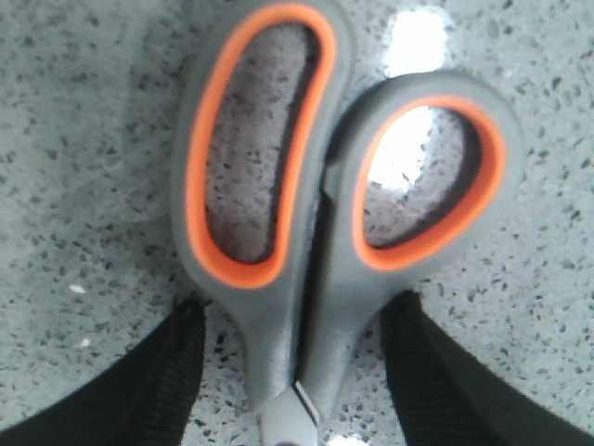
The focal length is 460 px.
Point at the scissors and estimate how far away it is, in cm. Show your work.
Pixel: (355, 278)
Edge pixels: (181, 108), (405, 288)
Span in the image = √((405 - 181)² + (288 - 108)²) = 287 px
True span ≈ 6.8 cm
Depth = focal length · true span / span in the image = 460 · 6.8 / 287 = 10.9 cm
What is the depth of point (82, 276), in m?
0.122
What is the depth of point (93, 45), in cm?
10.8
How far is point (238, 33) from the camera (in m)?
0.096
